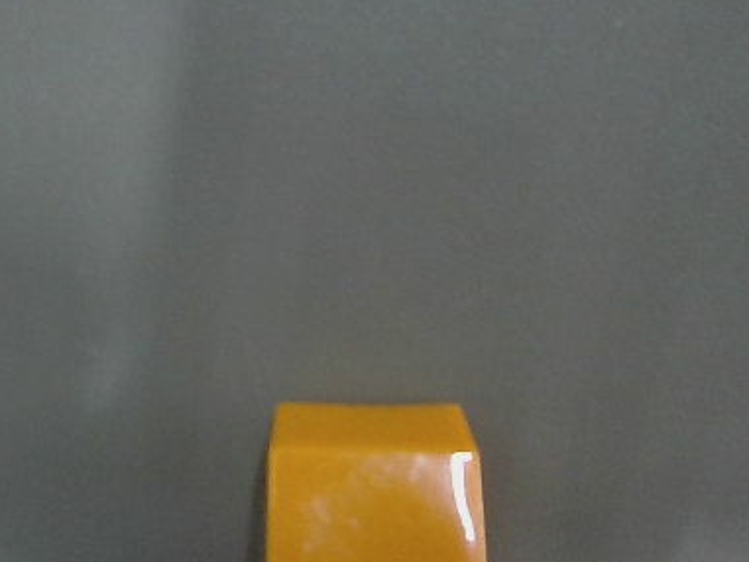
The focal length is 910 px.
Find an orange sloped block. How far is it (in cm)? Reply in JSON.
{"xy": [374, 488], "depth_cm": 13.3}
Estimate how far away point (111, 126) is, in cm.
15.5
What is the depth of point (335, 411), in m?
0.15
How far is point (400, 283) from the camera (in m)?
0.16
